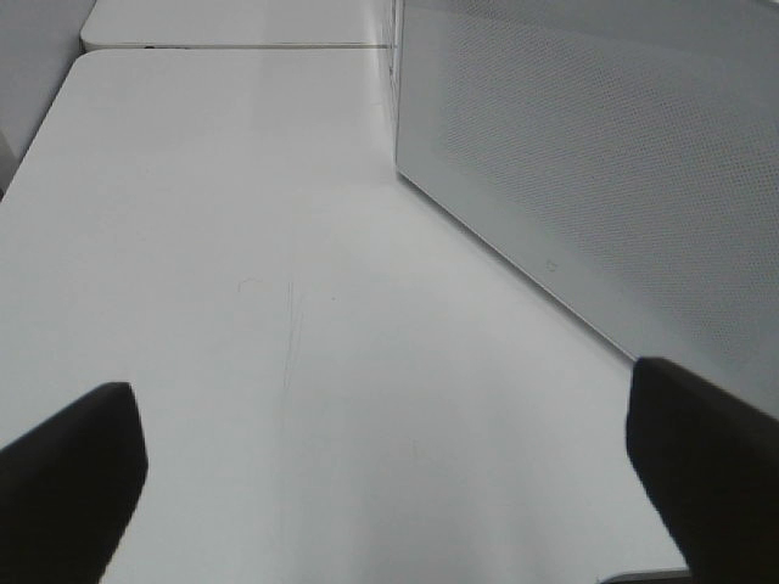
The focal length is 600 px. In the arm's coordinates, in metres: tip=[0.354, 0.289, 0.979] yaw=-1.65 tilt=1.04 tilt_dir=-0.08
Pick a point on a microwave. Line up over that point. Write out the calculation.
Microwave: at (597, 134)
Going straight down, the gripper lands: below the picture
Offset right in the picture ≈ 0.129 m
Offset up in the picture ≈ 0.234 m
Picture right, in the arm's axes = (cos(yaw), sin(yaw)) = (cos(-1.65), sin(-1.65)) = (-0.079, -0.997)
Picture up, in the arm's axes = (-sin(yaw), cos(yaw)) = (0.997, -0.079)
Move = offset right × picture right + offset up × picture up = 0.129 × (-0.079, -0.997) + 0.234 × (0.997, -0.079) = (0.223, -0.147) m
Target = tip + move = (0.354, 0.289) + (0.223, -0.147) = (0.577, 0.142) m
Length of the move = √(0.223² + (-0.147)²) = 0.267 m
Lined up before the move (within 0.02 m)? 0.267 ≥ 0.02, so no
